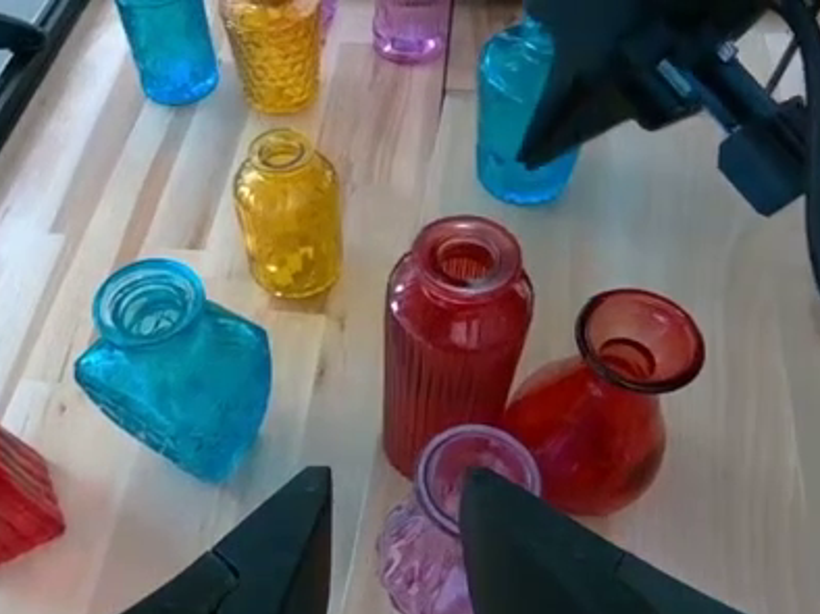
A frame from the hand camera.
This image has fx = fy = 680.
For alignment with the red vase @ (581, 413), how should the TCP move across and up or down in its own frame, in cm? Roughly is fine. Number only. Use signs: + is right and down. (8, 4)
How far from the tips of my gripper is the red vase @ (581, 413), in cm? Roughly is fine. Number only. 17
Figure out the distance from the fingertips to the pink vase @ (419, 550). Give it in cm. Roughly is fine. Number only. 14
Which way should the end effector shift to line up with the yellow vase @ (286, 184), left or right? left
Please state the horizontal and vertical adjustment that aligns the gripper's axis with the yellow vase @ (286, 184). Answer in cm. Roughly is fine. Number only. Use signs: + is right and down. (-4, -3)
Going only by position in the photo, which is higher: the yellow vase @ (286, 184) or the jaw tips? the yellow vase @ (286, 184)
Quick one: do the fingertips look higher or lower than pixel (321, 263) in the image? lower
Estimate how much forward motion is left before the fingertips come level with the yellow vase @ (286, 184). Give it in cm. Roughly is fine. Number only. 28
